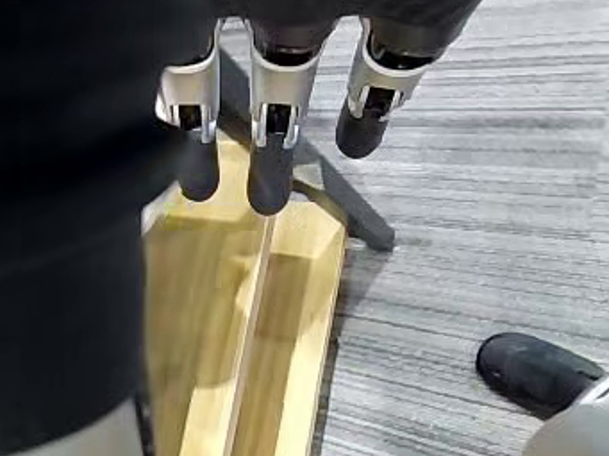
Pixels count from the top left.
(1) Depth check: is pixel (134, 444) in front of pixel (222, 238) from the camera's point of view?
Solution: Yes.
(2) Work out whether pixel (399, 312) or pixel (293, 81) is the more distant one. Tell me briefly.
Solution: Looks like pixel (399, 312).
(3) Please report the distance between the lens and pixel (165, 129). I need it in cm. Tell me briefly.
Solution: Roughly 5.3 cm from the viewpoint.
